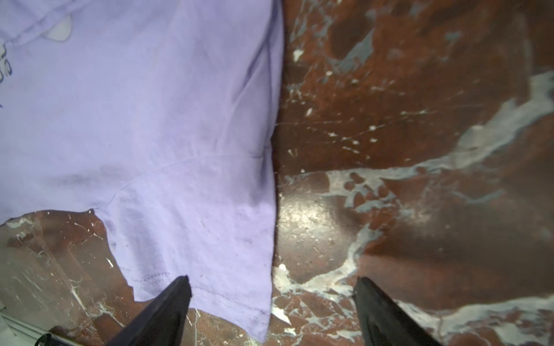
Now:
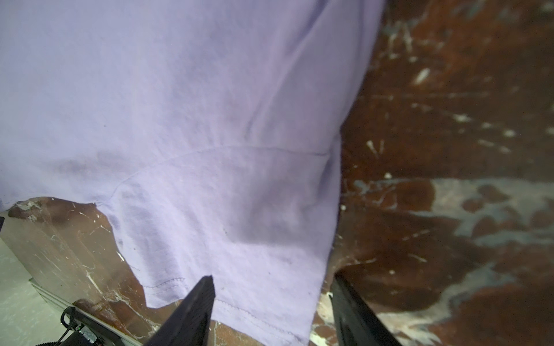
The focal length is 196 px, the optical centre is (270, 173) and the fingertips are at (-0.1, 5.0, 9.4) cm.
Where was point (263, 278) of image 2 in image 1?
[233, 260]
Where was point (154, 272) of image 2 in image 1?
[143, 266]
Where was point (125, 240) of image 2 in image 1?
[118, 241]
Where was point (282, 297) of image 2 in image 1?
[248, 274]
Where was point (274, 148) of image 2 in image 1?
[232, 156]
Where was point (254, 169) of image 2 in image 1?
[221, 171]
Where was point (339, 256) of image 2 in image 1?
[282, 232]
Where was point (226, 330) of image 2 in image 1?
[205, 322]
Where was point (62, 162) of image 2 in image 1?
[66, 176]
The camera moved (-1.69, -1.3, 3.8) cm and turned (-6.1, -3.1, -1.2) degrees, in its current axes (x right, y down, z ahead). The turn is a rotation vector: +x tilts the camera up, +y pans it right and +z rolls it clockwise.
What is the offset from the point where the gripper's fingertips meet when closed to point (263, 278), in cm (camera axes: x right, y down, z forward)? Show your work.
In image 1: (233, 260)
Lens distortion: small
Corrected for the turn = (233, 260) rotated by (6.1, 3.1, 1.2) degrees = (244, 235)
Parallax in y = 235 - 278 = -43 px
Pixels from centre = 235 - 173 = 62 px
Depth = (focal length * move down - pixels from centre * move ahead) / parallax = (196 * (-1.3) - 62 * 3.8) / (-43) = (-254.8 - 235.6) / (-43) = -490.4 / (-43) = 11.4 cm
Right of the camera ~ -0.4 cm
Down from the camera ~ 5.7 cm
Offset = (right, down, depth) - fingertips = (-0.4, 5.7, 11.4) - (-0.1, 5.0, 9.4) = (-0.3, 0.7, 2.0) cm
Is that point where the fingertips would close? maybe
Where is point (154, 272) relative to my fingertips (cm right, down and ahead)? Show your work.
In image 1: (143, 266)
Lens distortion: small
Corrected for the turn = (143, 266) rotated by (6.1, 3.1, 1.2) degrees = (161, 237)
Parallax in y = 237 - 272 = -35 px
Pixels from centre = 237 - 173 = 64 px
Depth = (focal length * move down - pixels from centre * move ahead) / parallax = (196 * (-1.3) - 64 * 3.8) / (-35) = (-254.8 - 243.2) / (-35) = -498 / (-35) = 14.2 cm
Right of the camera ~ -8.4 cm
Down from the camera ~ 6.7 cm
Offset = (right, down, depth) - fingertips = (-8.4, 6.7, 14.2) - (-0.1, 5.0, 9.4) = (-8.3, 1.7, 4.8) cm
Is that point where the fingertips would close? no
